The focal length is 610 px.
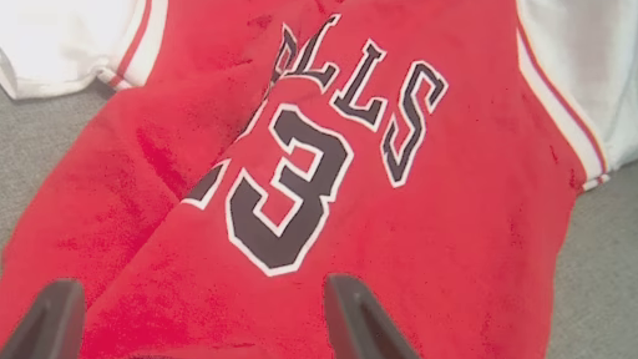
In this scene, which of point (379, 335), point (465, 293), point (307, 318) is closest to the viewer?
point (379, 335)

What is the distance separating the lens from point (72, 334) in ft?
0.283

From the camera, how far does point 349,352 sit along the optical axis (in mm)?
89

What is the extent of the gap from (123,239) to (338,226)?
86 mm

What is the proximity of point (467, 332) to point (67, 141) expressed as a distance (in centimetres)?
17.9

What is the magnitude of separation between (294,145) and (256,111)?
0.023 meters

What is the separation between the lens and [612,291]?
31.0 centimetres

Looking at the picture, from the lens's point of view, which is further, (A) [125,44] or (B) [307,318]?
(A) [125,44]

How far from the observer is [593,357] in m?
0.284

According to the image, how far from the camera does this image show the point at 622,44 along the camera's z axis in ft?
1.186

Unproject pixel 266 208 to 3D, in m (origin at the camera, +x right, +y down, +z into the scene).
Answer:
(-0.021, 0.012, 0.238)

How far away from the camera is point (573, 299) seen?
29.7cm

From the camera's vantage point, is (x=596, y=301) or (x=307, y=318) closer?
(x=307, y=318)

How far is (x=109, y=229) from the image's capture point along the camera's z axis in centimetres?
22.0

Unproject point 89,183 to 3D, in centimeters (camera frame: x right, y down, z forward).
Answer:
(-8.7, 0.2, 22.7)

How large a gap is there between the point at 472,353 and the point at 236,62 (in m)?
0.163

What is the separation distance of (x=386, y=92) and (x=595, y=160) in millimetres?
115

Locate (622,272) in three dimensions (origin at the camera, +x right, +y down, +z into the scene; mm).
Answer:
(142, 45, 319)

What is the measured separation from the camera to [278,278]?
23.0cm

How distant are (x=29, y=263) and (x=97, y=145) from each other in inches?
2.14

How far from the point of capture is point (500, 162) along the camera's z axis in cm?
31.6

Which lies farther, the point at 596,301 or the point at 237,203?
the point at 596,301

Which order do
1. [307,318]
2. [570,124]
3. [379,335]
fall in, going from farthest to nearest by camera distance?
[570,124]
[307,318]
[379,335]
